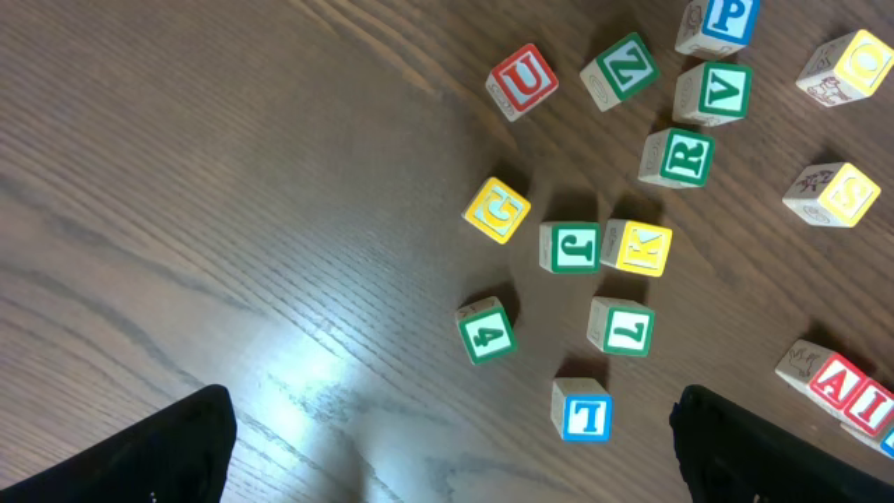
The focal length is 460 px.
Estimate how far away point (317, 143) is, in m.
0.290
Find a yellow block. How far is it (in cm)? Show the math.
Position in the image: (497, 208)
Edge pixels: (477, 196), (519, 226)
Apparent size = sqrt((519 - 477)^2 + (226 - 196)^2) = 52 px
Physical size ≈ 3.1 cm
Depth = focal length * physical size / apparent size = 460 * 3.1 / 52 = 27.4 cm
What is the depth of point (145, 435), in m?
0.074
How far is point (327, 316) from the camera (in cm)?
30.2
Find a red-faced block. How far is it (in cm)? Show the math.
Position in the image: (523, 81)
Edge pixels: (496, 100), (546, 64)
Apparent size = sqrt((546 - 496)^2 + (100 - 64)^2) = 62 px
Physical size ≈ 3.4 cm
Depth = focal length * physical size / apparent size = 460 * 3.4 / 62 = 25.2 cm
